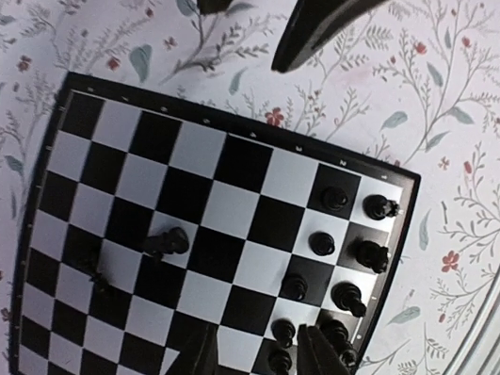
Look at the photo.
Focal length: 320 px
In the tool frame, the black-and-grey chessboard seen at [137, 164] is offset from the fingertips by 8 cm left, 0 cm up and 13 cm forward.
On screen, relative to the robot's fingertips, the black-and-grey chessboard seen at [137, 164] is higher.
